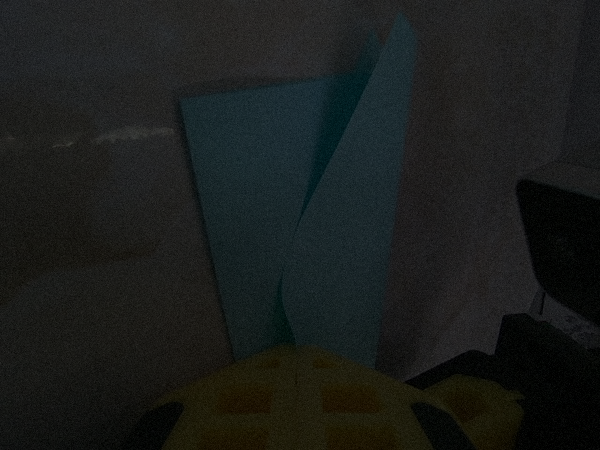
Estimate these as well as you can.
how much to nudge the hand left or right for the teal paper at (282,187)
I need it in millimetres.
left by 3
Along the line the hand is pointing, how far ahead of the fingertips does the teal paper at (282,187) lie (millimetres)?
7
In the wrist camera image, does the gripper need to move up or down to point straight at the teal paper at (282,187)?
up
